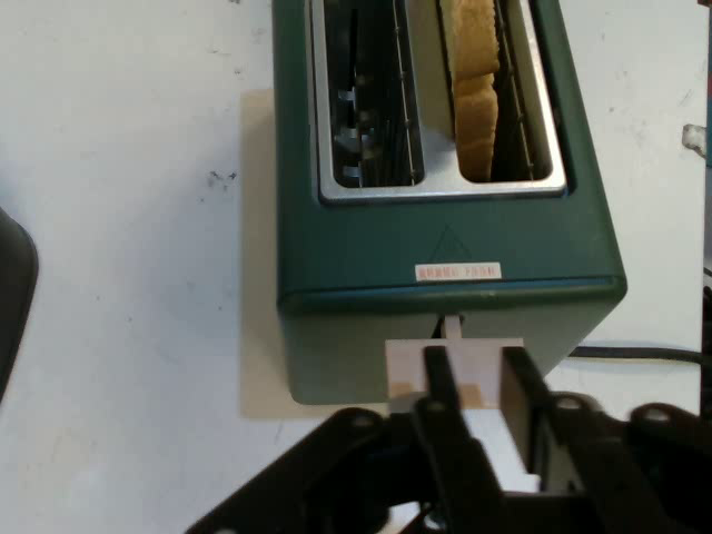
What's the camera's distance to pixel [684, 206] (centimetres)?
44.1 centimetres.
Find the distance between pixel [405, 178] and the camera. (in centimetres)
30.6 centimetres.
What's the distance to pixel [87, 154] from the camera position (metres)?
0.444 metres.
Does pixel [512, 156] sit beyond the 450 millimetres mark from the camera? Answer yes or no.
No.
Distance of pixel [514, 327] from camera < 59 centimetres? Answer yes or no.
Yes.
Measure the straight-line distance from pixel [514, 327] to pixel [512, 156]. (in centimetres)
8.0 centimetres.
